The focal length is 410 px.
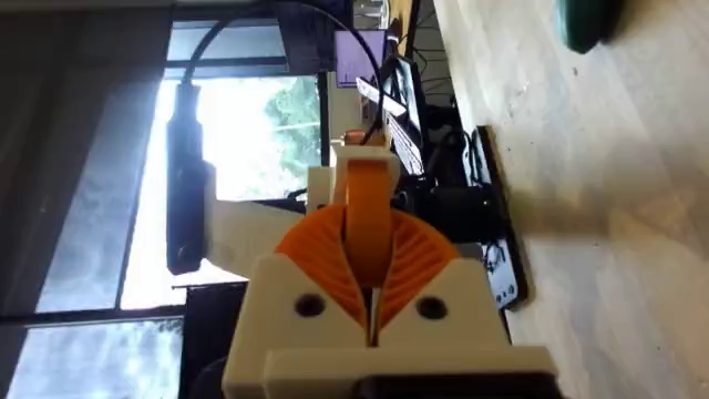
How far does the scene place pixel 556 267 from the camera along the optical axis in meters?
0.326

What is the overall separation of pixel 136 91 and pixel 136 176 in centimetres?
53.2

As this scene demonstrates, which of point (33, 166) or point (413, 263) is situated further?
point (33, 166)

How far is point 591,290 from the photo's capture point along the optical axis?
0.923 ft

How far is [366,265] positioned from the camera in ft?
0.488

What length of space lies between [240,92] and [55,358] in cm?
174.3

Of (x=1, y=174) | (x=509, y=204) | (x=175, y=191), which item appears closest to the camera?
(x=175, y=191)

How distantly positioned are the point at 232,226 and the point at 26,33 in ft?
9.864

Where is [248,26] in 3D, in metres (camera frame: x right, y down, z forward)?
(-0.702, -1.067, 2.573)

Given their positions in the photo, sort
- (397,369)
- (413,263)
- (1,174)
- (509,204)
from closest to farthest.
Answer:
1. (397,369)
2. (413,263)
3. (509,204)
4. (1,174)

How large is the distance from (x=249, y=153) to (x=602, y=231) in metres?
2.444

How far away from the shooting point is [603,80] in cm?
25.2

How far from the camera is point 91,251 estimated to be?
211.2cm

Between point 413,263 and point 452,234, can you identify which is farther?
point 452,234

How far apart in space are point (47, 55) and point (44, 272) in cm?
129.2

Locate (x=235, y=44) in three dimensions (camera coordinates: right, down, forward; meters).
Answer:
(-0.784, -0.944, 2.564)

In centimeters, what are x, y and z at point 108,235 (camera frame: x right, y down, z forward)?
(-132.9, 22.1, 214.0)

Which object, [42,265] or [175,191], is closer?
[175,191]

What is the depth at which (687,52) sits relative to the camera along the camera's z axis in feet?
0.627

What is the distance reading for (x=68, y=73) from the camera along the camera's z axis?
2.379 metres

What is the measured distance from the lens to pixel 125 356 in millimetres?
1971

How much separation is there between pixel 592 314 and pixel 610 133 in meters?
0.126

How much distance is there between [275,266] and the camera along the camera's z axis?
129mm
